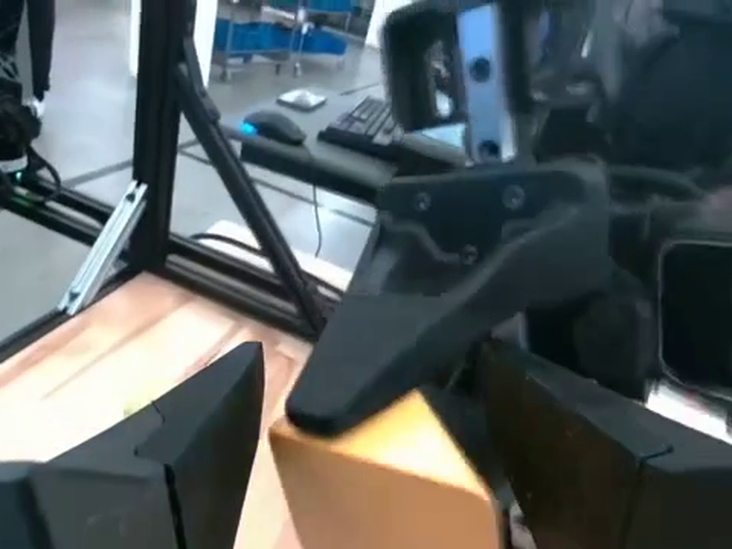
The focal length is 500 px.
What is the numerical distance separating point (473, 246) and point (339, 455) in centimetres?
6.4

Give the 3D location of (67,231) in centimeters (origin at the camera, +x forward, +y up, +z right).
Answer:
(56.8, 5.3, -36.3)

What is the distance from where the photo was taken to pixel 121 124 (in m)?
2.821

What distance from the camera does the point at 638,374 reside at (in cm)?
13.5

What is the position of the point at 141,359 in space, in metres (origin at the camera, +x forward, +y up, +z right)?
(0.447, -0.080, -0.213)

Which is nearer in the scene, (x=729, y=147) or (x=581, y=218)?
(x=581, y=218)

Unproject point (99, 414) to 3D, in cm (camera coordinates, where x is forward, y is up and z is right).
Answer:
(38.3, -11.4, -21.8)

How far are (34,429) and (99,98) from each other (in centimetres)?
335.6

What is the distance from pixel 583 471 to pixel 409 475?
0.024m

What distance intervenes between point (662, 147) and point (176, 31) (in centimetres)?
41.0

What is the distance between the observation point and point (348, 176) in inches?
34.96

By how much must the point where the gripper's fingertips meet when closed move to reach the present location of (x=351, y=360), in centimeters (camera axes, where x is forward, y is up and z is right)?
(-1.8, 0.4, -0.4)

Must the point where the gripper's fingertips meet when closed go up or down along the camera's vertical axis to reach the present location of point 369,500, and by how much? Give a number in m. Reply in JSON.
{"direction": "down", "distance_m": 0.018}

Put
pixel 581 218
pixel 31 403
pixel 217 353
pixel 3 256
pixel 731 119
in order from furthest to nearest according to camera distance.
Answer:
pixel 3 256 > pixel 217 353 > pixel 31 403 > pixel 731 119 > pixel 581 218

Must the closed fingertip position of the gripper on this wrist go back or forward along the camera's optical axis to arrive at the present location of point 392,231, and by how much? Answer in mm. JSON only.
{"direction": "forward", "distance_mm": 24}

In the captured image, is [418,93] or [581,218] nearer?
[581,218]

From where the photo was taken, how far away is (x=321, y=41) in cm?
487.7

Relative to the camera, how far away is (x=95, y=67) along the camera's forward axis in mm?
3551

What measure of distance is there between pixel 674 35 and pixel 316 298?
0.407 metres

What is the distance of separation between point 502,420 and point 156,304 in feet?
1.623

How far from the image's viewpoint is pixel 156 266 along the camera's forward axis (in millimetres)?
559

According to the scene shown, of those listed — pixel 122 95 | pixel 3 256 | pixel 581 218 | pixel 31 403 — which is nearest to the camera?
pixel 581 218

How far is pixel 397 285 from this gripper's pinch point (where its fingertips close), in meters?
0.019

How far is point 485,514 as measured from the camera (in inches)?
2.95

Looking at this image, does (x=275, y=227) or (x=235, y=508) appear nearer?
(x=235, y=508)

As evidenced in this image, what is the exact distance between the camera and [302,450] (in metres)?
0.082

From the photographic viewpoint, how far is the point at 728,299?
0.128m
